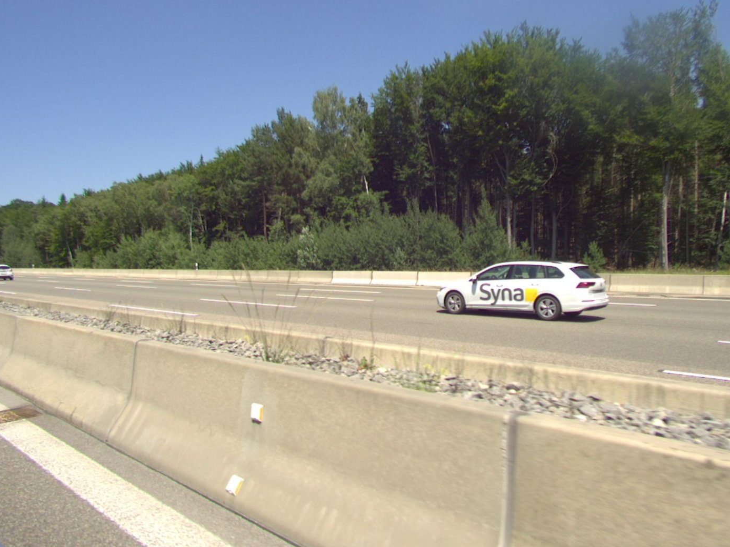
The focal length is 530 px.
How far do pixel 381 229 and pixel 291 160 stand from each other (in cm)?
2048

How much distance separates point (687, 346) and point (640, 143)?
44.0 m

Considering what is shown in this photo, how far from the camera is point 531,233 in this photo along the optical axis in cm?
6905

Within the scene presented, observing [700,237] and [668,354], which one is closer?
[668,354]

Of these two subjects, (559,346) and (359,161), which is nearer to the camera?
(559,346)

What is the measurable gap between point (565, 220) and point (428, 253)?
26.4 m

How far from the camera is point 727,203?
55.1 metres

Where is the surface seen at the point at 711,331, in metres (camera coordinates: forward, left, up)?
(10.71, -7.15, -1.17)

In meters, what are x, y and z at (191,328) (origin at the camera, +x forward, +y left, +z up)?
(12.34, 4.02, -1.24)

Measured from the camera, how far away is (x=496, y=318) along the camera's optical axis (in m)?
13.8

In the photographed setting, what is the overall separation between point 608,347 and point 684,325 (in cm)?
418

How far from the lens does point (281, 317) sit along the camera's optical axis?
14524 millimetres

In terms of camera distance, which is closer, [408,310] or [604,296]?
[604,296]

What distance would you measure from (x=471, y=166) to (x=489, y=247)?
19.6 metres

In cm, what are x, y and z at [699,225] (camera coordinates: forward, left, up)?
(5539, -3588, 495)

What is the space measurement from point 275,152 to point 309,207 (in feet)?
35.0

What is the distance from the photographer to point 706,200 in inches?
2096

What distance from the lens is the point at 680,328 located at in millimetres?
11137

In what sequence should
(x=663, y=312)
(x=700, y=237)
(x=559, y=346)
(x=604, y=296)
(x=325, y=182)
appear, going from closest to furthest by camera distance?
(x=559, y=346) < (x=663, y=312) < (x=604, y=296) < (x=700, y=237) < (x=325, y=182)

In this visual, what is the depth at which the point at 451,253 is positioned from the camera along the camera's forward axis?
48648mm

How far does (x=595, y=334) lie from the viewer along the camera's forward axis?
10491 mm

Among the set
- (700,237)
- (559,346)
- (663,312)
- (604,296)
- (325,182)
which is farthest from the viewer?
(325,182)

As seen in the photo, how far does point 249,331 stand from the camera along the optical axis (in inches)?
459
